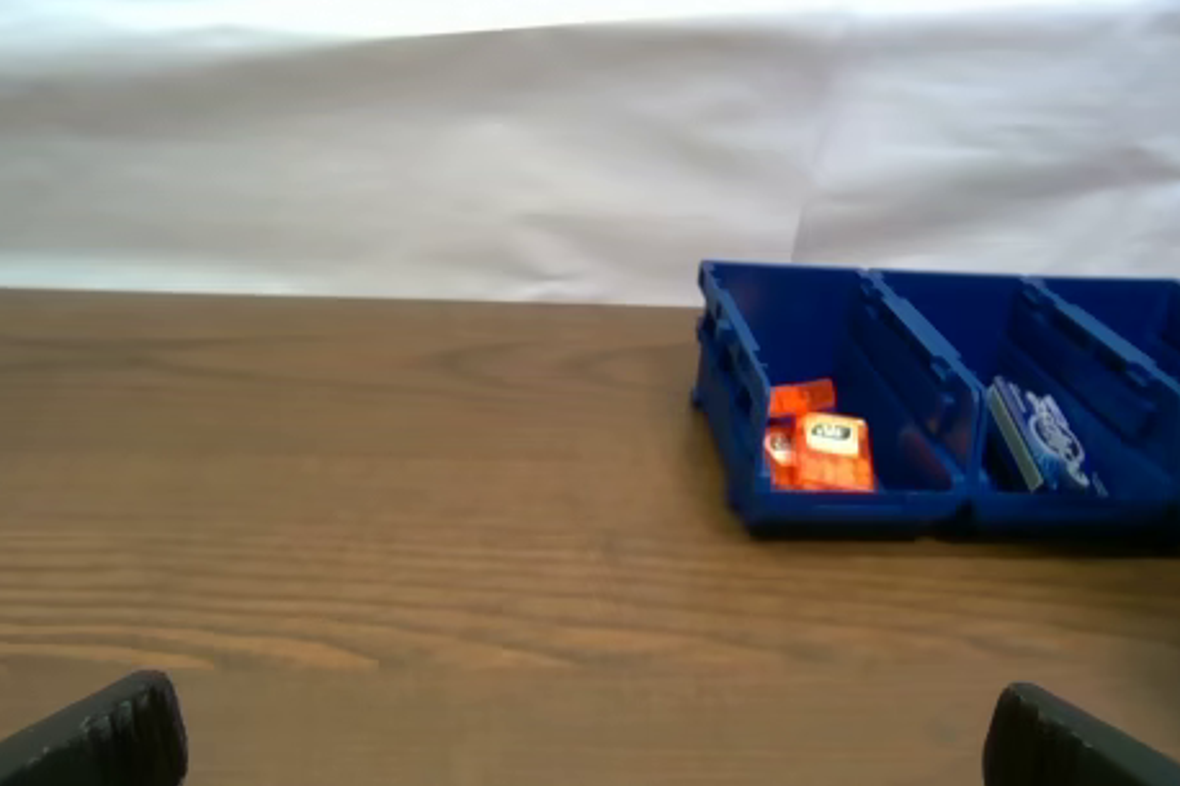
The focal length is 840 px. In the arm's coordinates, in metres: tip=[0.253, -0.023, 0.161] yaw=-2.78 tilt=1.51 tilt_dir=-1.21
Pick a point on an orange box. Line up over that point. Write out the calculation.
Orange box: pixel (833, 439)
Spot straight below the gripper: below the picture
Gap right in the picture ≈ 0.121 m
Gap up in the picture ≈ 0.295 m
Picture right, in the arm's axes = (cos(yaw), sin(yaw)) = (cos(-2.78), sin(-2.78)) = (-0.935, -0.354)
Picture up, in the arm's axes = (-sin(yaw), cos(yaw)) = (0.354, -0.935)
Move = gap right · picture right + gap up · picture up = 0.121 · (-0.935, -0.354) + 0.295 · (0.354, -0.935) = (-0.009, -0.319) m
Goal = tip + move = (0.253, -0.023) + (-0.009, -0.319) = (0.244, -0.342) m
Length of the move = √((-0.009)² + (-0.319)²) = 0.319 m
Lined up to begin with (within 0.02 m)? 0.319 ≥ 0.02, so no
